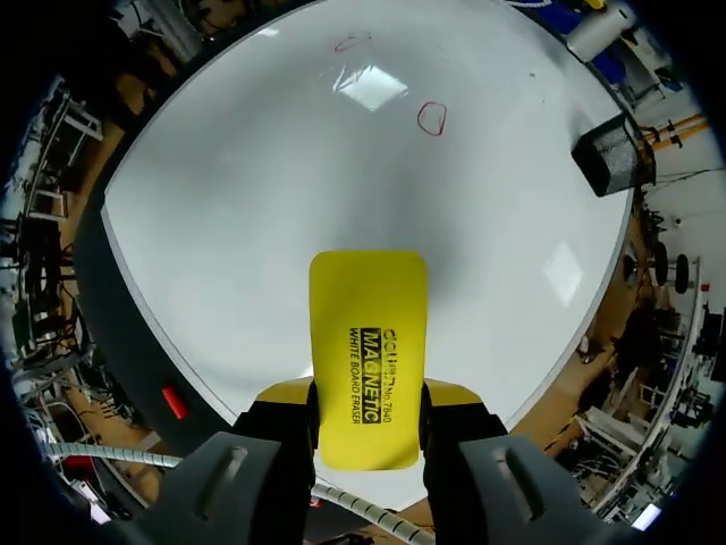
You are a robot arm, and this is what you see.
Question: How much distance separates the camera from the whiteboard @ (227, 204)?
Answer: Around 0.175 meters.

Question: How far does the eraser @ (369, 329) lie from the point of view of this shot?
Answer: Around 0.089 meters.

Question: Can you measure the whiteboard @ (227, 204) to the eraser @ (369, 329)?
Answer: Around 0.172 meters.

Question: what's the gap in depth from the surface at (397, 326) to the surface at (436, 348)
Answer: Around 0.090 meters.

Question: Could you work out the distance between the surface at (397, 326) and the surface at (416, 317)?
Answer: Around 0.008 meters.

